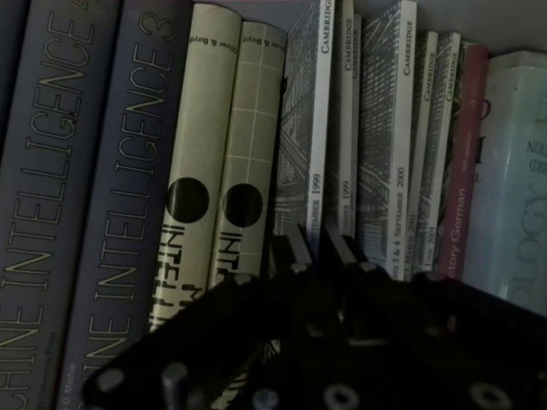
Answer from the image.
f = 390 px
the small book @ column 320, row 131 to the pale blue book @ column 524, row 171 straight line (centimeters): 10.5
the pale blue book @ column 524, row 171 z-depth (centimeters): 19.6
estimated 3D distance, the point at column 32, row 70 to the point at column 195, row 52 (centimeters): 7.7
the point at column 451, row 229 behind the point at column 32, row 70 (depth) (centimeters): 3.3
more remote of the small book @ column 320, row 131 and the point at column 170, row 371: small book @ column 320, row 131
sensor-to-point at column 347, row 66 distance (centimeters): 17.9
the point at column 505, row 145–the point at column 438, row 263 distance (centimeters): 6.4
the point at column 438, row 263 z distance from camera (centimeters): 19.5
